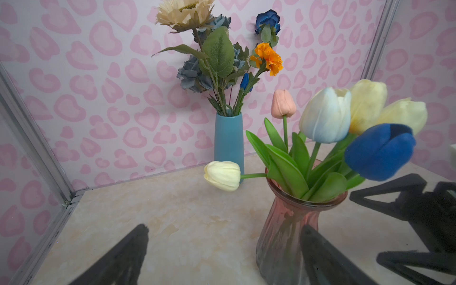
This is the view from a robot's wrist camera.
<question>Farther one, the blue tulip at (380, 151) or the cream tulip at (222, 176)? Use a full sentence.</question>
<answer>Of the two, the blue tulip at (380, 151) and the cream tulip at (222, 176), the farther is the cream tulip.</answer>
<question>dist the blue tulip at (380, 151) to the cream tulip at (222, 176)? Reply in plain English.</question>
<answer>Straight-line distance, the blue tulip at (380, 151) to the cream tulip at (222, 176): 16 centimeters.</answer>
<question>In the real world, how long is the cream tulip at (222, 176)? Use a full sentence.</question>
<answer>Along its longest axis, the cream tulip at (222, 176) measures 5 centimeters.</answer>
